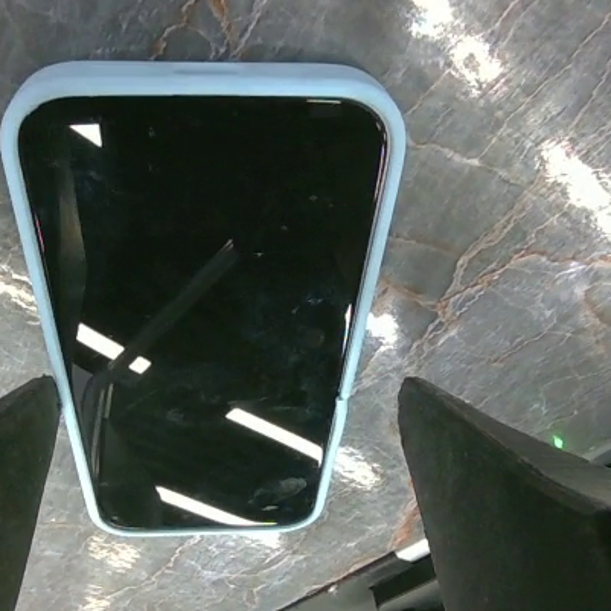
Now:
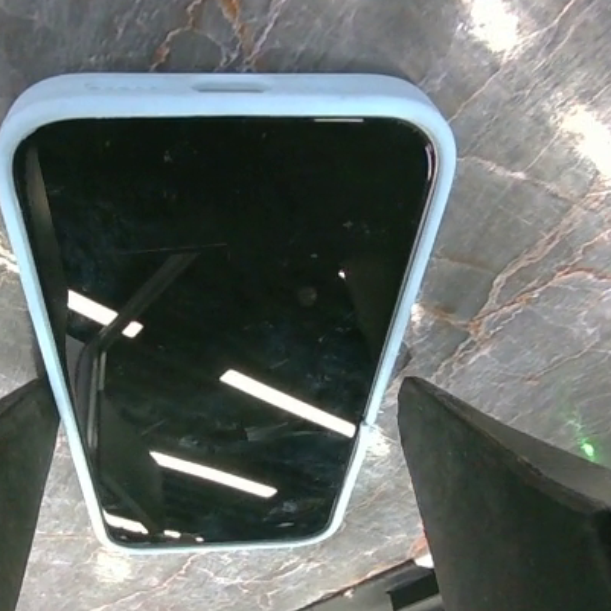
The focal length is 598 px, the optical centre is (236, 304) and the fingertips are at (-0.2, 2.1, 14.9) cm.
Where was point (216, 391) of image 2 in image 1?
[200, 362]
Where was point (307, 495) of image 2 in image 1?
[289, 476]
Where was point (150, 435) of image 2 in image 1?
[138, 408]
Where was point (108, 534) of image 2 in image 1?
[100, 514]
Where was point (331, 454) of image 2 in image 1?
[310, 432]
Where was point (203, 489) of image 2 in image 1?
[190, 468]
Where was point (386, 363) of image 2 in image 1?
[356, 336]
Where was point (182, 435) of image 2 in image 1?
[169, 407]
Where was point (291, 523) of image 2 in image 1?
[276, 506]
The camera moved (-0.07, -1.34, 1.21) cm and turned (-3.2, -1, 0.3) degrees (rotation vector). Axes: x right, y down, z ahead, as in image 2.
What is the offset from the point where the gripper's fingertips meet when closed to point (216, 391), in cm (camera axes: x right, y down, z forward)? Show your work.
Match in image 1: (200, 362)
Lens distortion: small
Corrected for the turn = (200, 362) rotated by (3.2, 1, -0.3) degrees = (211, 329)
Shift in y = 329 - 391 = -62 px
Pixels from centre = 329 - 304 = 25 px
Depth = (focal length · move down - pixels from centre · move ahead) / shift = (598 · (-1.34) - 25 · 1.21) / (-62) = (-801.32 - 30.25) / (-62) = -831.57 / (-62) = 13.4 cm
Right of the camera = (x - centre x) · depth / focal length = (216 - 236) · 13.4 / 598 = -0.4 cm
Down from the camera = (y - centre y) · depth / focal length = (391 - 304) · 13.4 / 598 = 1.9 cm
From the fingertips = (right, down, depth) - fingertips = (-0.4, 1.9, 13.4) - (-0.2, 2.1, 14.9) = (-0.2, -0.2, -1.5) cm
Between the fingers? maybe
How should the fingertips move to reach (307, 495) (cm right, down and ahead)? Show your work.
Match in image 1: (289, 476)
Lens distortion: small
Corrected for the turn = (289, 476) rotated by (3.2, 1, -0.3) degrees = (300, 440)
Shift in y = 440 - 495 = -55 px
Pixels from centre = 440 - 304 = 136 px
Depth = (focal length · move down - pixels from centre · move ahead) / shift = (598 · (-1.34) - 136 · 1.21) / (-55) = (-801.32 - 164.56) / (-55) = -965.88 / (-55) = 17.6 cm
Right of the camera = (x - centre x) · depth / focal length = (307 - 236) · 17.6 / 598 = 2.1 cm
Down from the camera = (y - centre y) · depth / focal length = (495 - 304) · 17.6 / 598 = 5.6 cm
From the fingertips = (right, down, depth) - fingertips = (2.1, 5.6, 17.6) - (-0.2, 2.1, 14.9) = (2.3, 3.5, 2.7) cm
Between the fingers? no
